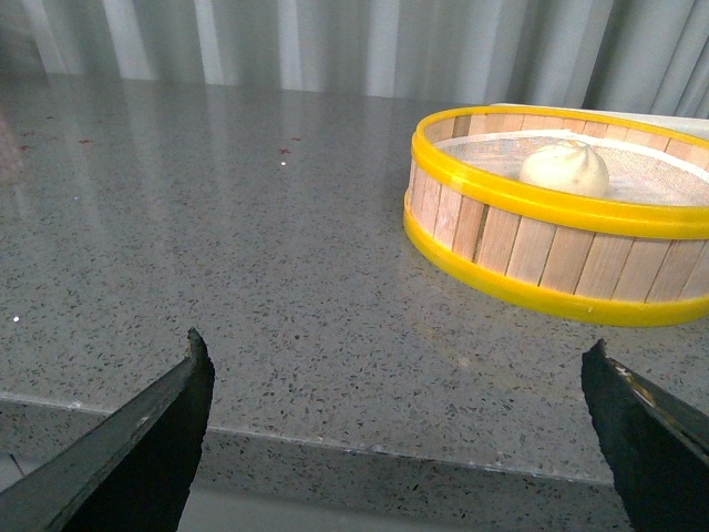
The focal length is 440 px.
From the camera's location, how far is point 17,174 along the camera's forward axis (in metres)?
0.379

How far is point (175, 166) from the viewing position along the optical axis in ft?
1.351

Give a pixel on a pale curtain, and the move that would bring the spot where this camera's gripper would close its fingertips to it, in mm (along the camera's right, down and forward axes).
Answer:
[334, 45], offset (-42, -401, 634)

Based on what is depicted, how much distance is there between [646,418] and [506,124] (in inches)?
13.98

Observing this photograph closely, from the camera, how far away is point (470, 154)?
37.7cm

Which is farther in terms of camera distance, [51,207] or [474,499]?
[51,207]

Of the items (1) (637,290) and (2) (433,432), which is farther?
(1) (637,290)

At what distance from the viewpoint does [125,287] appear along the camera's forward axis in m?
0.243

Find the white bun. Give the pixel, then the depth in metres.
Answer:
[565,169], 0.284 metres

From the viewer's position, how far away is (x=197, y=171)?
0.403 meters

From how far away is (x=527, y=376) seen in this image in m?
0.199

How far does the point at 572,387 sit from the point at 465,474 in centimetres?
6.8

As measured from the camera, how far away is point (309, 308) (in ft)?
0.769

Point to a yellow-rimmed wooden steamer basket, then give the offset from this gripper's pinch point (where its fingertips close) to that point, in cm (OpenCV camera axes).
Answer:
[532, 245], offset (8.3, -3.5, 12.5)

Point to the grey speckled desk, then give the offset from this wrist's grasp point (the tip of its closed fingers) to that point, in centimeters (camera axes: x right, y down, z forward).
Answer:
[223,222], offset (-10.2, -5.8, 21.4)

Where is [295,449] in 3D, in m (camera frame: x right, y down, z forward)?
(-0.022, 0.067, 0.168)

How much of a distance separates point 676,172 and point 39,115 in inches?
27.29

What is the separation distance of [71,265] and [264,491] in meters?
0.179

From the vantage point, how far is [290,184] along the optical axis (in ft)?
1.258

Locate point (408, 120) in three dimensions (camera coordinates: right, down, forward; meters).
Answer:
(0.077, -0.218, 0.631)

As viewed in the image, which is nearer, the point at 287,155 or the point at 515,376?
the point at 515,376
